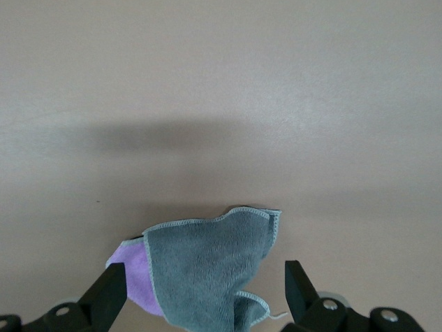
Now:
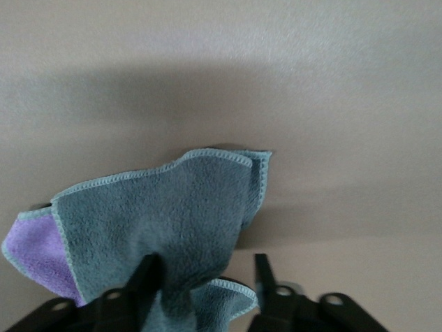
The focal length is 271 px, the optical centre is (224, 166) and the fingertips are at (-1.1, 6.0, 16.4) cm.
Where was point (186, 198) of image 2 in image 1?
[234, 235]
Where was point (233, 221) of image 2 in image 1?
[260, 251]
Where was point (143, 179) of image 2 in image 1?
[202, 224]
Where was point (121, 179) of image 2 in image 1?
[188, 223]
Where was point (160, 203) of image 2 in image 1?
[214, 240]
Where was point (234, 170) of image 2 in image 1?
[259, 220]
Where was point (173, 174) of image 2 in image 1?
[223, 222]
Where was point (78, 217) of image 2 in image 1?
[159, 245]
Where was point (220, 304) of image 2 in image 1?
[247, 310]
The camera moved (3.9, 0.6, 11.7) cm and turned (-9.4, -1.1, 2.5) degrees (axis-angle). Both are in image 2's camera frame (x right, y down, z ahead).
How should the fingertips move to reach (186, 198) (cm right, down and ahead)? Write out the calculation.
Match in image 1: (234, 235)
Lens distortion: small
Corrected for the turn = (234, 235) rotated by (9.4, 1.1, -2.5) degrees = (241, 189)
Disparity in x = 241 - 186 = 55 px
Pixels from centre = 241 - 224 = 17 px
Depth = (focal length × move right - pixels from centre × move ahead) / disparity = (271 × 3.9 - 17 × 11.7) / 55 = (1056.9 - 198.9) / 55 = 858 / 55 = 15.6 cm
Right of the camera = (x - centre x) × depth / focal length = (186 - 224) × 15.6 / 271 = -2.2 cm
Down from the camera = (y - centre y) × depth / focal length = (198 - 166) × 15.6 / 271 = 1.8 cm
From the fingertips = (right, down, depth) - fingertips = (-2.2, 1.8, 15.6) - (-1.1, 6.0, 16.4) = (-1.1, -4.2, -0.8) cm
Between the fingers? no
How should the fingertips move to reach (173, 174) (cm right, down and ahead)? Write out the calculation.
Match in image 1: (223, 222)
Lens distortion: small
Corrected for the turn = (223, 222) rotated by (9.4, 1.1, -2.5) degrees = (230, 177)
Disparity in x = 230 - 173 = 57 px
Pixels from centre = 230 - 224 = 6 px
Depth = (focal length × move right - pixels from centre × move ahead) / disparity = (271 × 3.9 - 6 × 11.7) / 57 = (1056.9 - 70.2) / 57 = 986.7 / 57 = 17.3 cm
Right of the camera = (x - centre x) × depth / focal length = (173 - 224) × 17.3 / 271 = -3.3 cm
Down from the camera = (y - centre y) × depth / focal length = (174 - 166) × 17.3 / 271 = 0.5 cm
From the fingertips = (right, down, depth) - fingertips = (-3.3, 0.5, 17.3) - (-1.1, 6.0, 16.4) = (-2.2, -5.5, 0.9) cm
Between the fingers? no
